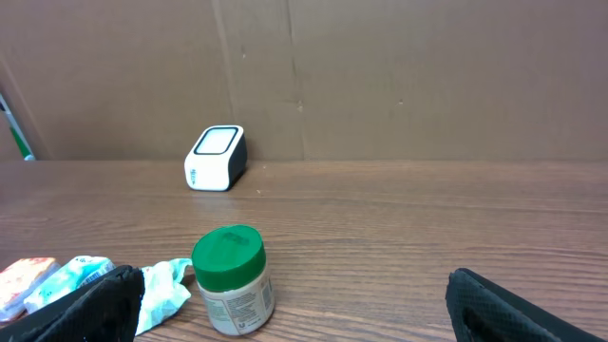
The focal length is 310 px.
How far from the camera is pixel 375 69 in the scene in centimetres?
55.3

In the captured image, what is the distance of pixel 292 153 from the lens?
26.33 inches

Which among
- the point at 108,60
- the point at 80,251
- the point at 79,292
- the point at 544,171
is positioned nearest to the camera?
the point at 79,292

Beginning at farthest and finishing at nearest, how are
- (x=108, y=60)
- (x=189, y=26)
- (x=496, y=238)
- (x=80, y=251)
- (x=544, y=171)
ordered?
(x=108, y=60)
(x=189, y=26)
(x=544, y=171)
(x=80, y=251)
(x=496, y=238)

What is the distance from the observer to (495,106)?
530 mm

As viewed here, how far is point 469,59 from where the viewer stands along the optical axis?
0.509 meters

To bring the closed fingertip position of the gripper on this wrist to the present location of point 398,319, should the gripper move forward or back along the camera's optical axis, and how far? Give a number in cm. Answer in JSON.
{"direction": "forward", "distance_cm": 19.5}

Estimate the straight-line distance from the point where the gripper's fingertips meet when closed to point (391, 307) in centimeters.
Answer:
24.8

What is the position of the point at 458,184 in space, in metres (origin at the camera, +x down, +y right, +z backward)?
(0.024, 0.257, -0.501)

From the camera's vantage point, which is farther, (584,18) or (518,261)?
(584,18)

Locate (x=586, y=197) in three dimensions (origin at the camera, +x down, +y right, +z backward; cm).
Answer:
(3.9, 40.6, -43.5)

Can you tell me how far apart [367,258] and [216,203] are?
0.280 m

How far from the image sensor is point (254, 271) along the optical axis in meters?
0.268

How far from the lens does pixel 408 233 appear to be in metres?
0.404

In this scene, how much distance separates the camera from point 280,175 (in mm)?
606

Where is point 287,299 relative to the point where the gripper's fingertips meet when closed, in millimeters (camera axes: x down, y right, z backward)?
(102, -15, -230)

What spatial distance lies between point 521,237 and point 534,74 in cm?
28.8

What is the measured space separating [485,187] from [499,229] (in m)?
0.111

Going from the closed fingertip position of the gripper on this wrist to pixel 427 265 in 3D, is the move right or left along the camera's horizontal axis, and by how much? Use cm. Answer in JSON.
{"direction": "right", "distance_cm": 14.4}

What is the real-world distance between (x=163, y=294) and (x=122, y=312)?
0.252 meters

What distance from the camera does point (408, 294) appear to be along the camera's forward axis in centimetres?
31.4

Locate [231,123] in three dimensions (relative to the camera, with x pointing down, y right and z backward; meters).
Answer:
(-0.101, -0.153, -0.676)

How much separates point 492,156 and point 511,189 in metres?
0.116

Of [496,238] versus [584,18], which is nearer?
[496,238]

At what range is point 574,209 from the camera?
1.348ft

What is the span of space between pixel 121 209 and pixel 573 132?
0.793 m

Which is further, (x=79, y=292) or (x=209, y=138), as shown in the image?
(x=209, y=138)
